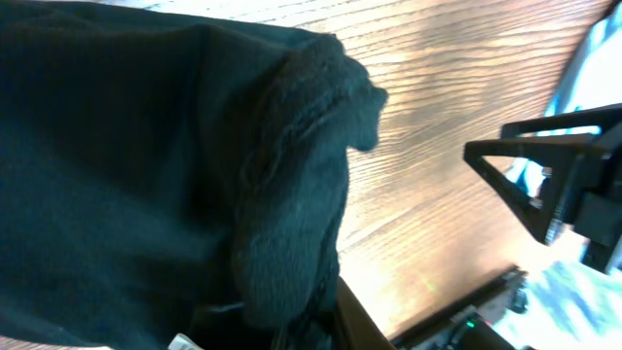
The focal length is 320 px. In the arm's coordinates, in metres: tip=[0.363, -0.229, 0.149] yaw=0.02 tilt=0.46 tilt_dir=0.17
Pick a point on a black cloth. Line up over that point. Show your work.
Black cloth: pixel (185, 120)
Going straight down, the gripper lands at: (215, 149)
Error right in the picture ≈ -0.018 m
Error up in the picture ≈ 0.024 m
Picture right, in the arm's axes = (cos(yaw), sin(yaw)) = (cos(0.02), sin(0.02)) = (1.000, 0.020)
Picture up, in the arm's axes = (-sin(yaw), cos(yaw)) = (-0.020, 1.000)
Move = error right × picture right + error up × picture up = -0.018 × (1.000, 0.020) + 0.024 × (-0.020, 1.000) = (-0.018, 0.024) m
Goal = tip + move = (0.363, -0.229) + (-0.018, 0.024) = (0.345, -0.205) m
Length of the move = √((-0.018)² + 0.024²) = 0.030 m
Lined up before moving (within 0.02 m)? 0.030 ≥ 0.02, so no
